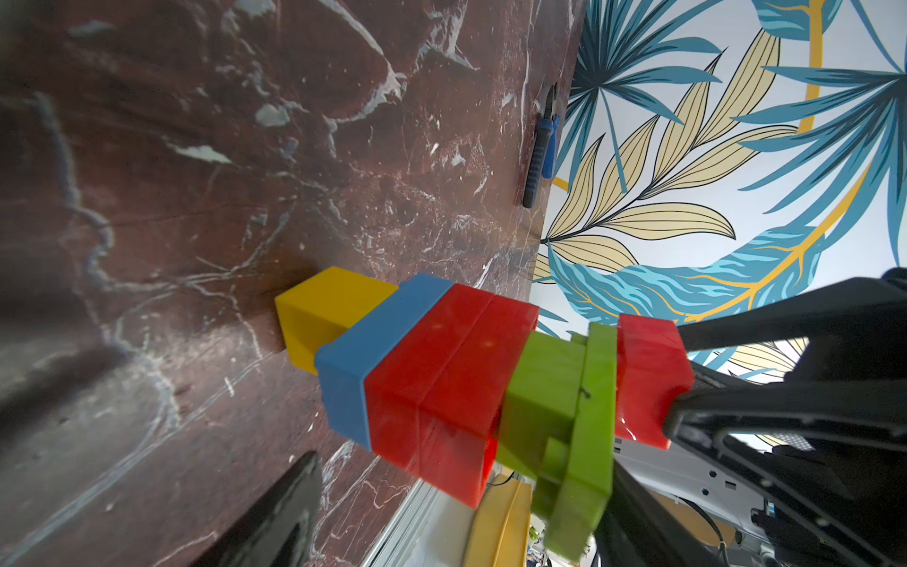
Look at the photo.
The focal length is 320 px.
If the robot turned its wrist camera as little as possible so that the red block at (653, 365) ended up dead centre, would it turn left or right?
Right.
After trading the spots of the lime green lego brick at (543, 390) and the yellow brick at (335, 298), which way would the yellow brick at (335, 298) have moved in the picture, right or left?
Right.
If the gripper ignored the item closer to the image's bottom edge, which of the lime green lego brick at (543, 390) or the yellow brick at (335, 298) would it pick?
The yellow brick.
Measuring in pixels up from the bottom edge of the photo, is the lime green lego brick at (543, 390) at a lesser height than the yellow brick at (335, 298)?
Yes.
If this photo were rotated a quarter turn counterclockwise, would the yellow brick at (335, 298) end up below or above the red block at (653, 365)?
Below.
